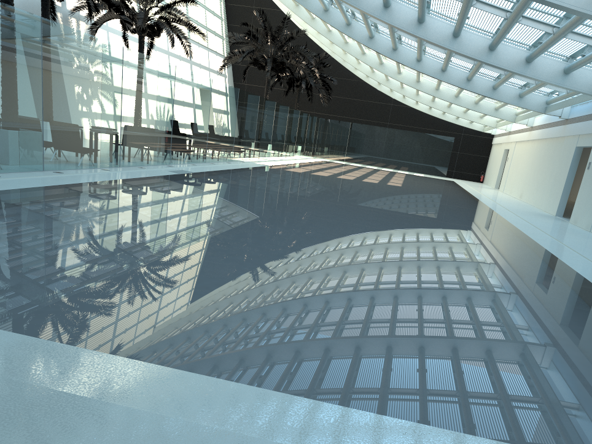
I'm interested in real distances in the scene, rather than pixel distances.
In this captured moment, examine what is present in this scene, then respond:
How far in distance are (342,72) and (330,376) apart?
38.2 meters

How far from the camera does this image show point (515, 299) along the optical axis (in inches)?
234

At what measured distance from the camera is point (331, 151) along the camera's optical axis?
39.1 metres

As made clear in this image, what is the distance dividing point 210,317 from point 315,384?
3.96ft

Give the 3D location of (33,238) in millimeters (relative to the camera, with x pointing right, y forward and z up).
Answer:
(-2715, 5622, -176)

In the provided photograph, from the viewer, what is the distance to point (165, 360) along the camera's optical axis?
10.3 ft

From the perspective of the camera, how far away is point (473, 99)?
85.6 feet

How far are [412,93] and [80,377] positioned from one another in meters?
31.8

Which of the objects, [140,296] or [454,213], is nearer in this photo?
[140,296]

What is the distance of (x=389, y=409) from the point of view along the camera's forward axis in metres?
2.89

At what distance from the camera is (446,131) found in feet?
127

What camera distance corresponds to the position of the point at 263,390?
9.56ft

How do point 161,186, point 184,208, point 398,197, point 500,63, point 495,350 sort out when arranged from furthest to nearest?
1. point 398,197
2. point 500,63
3. point 161,186
4. point 184,208
5. point 495,350

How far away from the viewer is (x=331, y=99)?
40.0 m

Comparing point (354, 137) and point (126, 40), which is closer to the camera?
point (126, 40)

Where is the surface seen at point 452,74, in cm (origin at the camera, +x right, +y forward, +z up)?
(560, 2043, 519)

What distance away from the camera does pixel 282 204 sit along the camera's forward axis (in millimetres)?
11350

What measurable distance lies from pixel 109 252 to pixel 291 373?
3041 millimetres

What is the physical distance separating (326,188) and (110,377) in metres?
13.9

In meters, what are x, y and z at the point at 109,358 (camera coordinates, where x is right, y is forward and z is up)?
(-1.09, 3.05, -0.79)

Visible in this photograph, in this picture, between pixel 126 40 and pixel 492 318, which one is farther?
pixel 126 40

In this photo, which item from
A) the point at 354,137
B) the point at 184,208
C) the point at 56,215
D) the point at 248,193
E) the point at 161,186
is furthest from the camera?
the point at 354,137

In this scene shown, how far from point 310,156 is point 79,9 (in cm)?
1880
